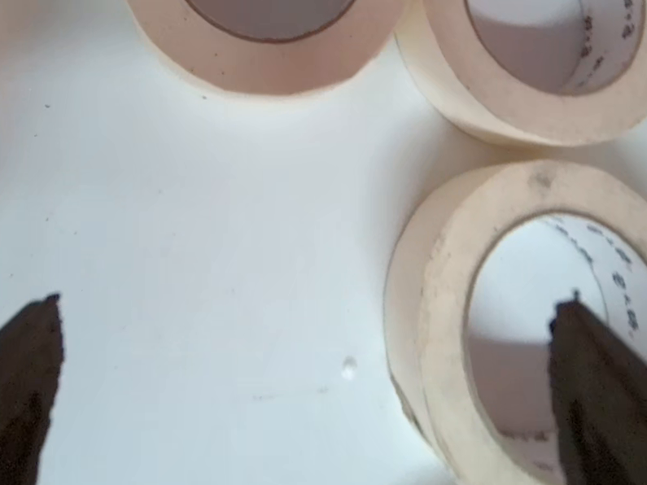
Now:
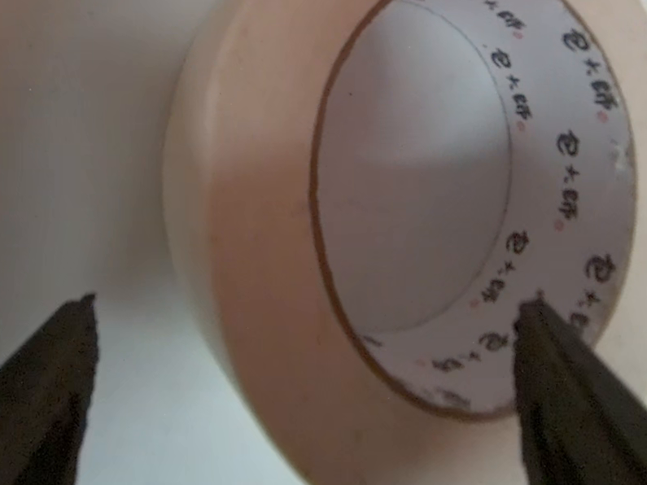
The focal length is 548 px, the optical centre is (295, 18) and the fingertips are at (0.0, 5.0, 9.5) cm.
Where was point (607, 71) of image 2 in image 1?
out of view
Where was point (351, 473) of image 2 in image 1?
[217, 70]
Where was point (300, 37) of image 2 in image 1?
out of view
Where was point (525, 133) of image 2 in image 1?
out of view
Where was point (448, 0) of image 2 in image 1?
out of view
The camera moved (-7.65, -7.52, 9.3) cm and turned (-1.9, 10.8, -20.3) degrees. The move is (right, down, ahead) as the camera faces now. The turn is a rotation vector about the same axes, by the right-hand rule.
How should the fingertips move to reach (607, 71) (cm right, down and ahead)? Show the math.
Same point in image 1: out of view, so can't triangulate
Depth by eye ≈ 12.8 cm
Right of the camera = (x - centre x) · depth / focal length = (607 - 295) · 12.8 / 548 = 7.3 cm
Down from the camera = (y - centre y) · depth / focal length = (71 - 18) · 12.8 / 548 = 1.2 cm
Offset = (right, down, depth) - fingertips = (7.3, 1.2, 12.8) - (0.0, 5.0, 9.5) = (7.3, -3.8, 3.3) cm
Between the fingers? no
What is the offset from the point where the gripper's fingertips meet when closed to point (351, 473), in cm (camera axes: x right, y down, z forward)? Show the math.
Same point in image 1: (217, 70)
Lens distortion: small
Without the rotation = (217, 70) rotated by (1.9, -10.8, 20.3) degrees = (99, 4)
Parallax in y = 4 - 473 = -469 px
Pixels from centre = 4 - 18 = -14 px
Depth = (focal length · move down - pixels from centre · move ahead) / parallax = (548 · (-7.52) - (-14) · 9.3) / (-469) = (-4120.96 - (-130.2)) / (-469) = -3990.76 / (-469) = 8.5 cm
Right of the camera ≈ 0.9 cm
Down from the camera ≈ 6.6 cm
Offset = (right, down, depth) - fingertips = (0.9, 6.6, 8.5) - (0.0, 5.0, 9.5) = (0.9, 1.6, -1.0) cm
Between the fingers? yes
